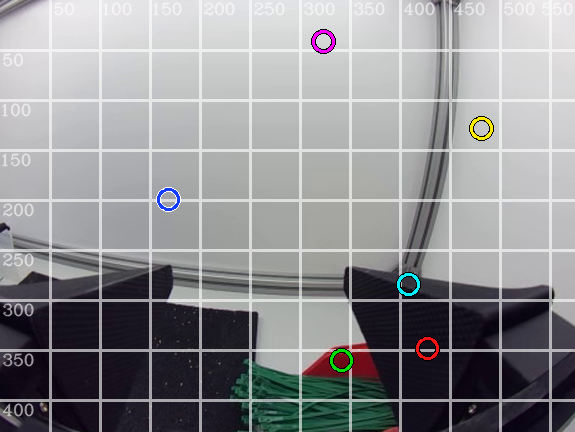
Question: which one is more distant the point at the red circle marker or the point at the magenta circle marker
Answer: The point at the magenta circle marker is the more distant one.

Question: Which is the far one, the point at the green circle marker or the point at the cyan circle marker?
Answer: The point at the green circle marker, by depth.

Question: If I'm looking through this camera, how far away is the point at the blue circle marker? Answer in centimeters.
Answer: It's about 58.7 cm away.

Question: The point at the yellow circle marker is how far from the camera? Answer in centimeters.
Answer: Looks like 42.4 cm.

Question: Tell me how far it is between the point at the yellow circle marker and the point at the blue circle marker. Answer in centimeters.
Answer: It's about 67.1 cm.

